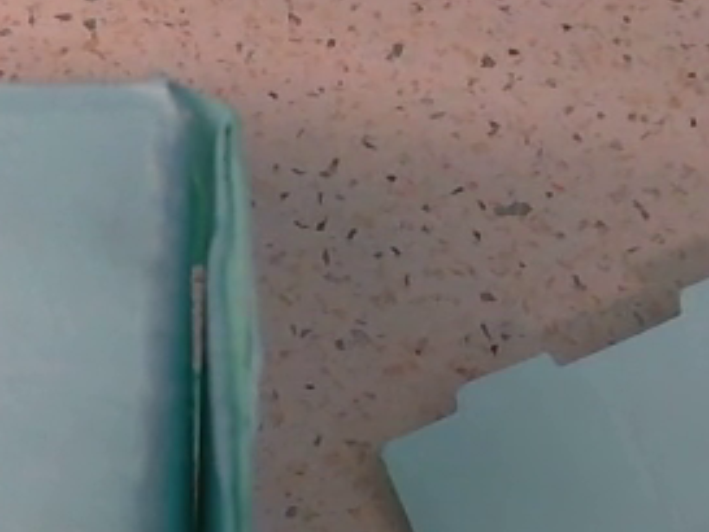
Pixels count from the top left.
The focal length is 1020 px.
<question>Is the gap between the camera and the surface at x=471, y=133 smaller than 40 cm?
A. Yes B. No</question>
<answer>A</answer>
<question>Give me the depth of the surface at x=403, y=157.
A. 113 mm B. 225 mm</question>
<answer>B</answer>
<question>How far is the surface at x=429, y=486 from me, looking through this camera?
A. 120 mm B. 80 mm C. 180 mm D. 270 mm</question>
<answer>C</answer>
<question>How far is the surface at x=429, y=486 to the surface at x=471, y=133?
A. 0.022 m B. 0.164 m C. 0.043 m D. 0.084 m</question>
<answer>D</answer>
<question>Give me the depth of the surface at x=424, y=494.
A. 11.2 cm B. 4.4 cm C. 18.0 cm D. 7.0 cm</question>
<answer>C</answer>
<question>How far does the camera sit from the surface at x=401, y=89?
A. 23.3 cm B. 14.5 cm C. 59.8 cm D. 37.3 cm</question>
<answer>A</answer>
